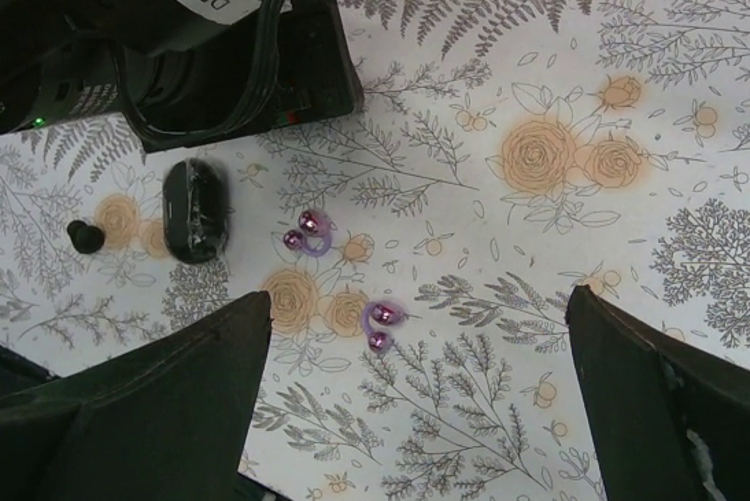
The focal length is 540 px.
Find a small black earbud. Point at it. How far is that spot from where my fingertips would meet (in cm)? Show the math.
Where the fingertips would meet: pixel (419, 303), depth ≈ 14.9 cm
Small black earbud: pixel (87, 238), depth ≈ 36.6 cm
Ahead = object depth - fingertip depth = 36.6 - 14.9 = 21.7 cm
Right of the fingertips ≈ -23.0 cm
Down from the fingertips ≈ -1.6 cm
Total distance = sqrt(ahead^2 + right^2 + down^2) = sqrt(21.7^2 + (-23.0)^2 + (-1.6)^2) = 31.7 cm
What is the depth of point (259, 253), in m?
0.34
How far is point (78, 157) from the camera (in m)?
0.39
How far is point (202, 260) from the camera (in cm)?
33.2
